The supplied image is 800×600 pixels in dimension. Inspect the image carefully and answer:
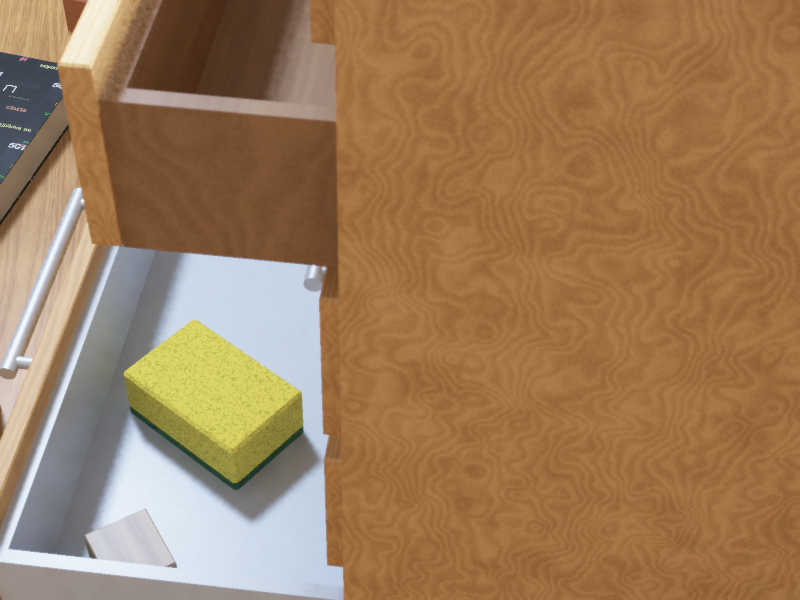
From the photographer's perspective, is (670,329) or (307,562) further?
(307,562)

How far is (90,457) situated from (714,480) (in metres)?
0.436

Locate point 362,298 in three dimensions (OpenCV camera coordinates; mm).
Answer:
(-14, -1, 519)

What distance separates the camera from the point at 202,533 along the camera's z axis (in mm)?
828

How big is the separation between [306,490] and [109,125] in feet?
1.297

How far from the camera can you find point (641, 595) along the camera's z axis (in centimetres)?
64.1

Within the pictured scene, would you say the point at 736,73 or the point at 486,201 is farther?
the point at 486,201

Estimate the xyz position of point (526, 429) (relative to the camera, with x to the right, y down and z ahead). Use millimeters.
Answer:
(51, 52, 563)

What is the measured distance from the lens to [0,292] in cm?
98.5

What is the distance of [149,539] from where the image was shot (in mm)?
797

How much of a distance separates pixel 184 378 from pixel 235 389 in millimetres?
33

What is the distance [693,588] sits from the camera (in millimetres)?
632

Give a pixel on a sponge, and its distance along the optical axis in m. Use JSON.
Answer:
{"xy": [215, 403], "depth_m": 0.846}

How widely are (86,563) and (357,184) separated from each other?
13.55 inches

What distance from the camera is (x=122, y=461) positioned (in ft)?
2.833

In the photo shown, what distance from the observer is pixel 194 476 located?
2.812 feet

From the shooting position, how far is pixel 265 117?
0.492 meters

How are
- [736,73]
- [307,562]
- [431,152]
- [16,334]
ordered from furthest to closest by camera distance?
1. [16,334]
2. [307,562]
3. [431,152]
4. [736,73]
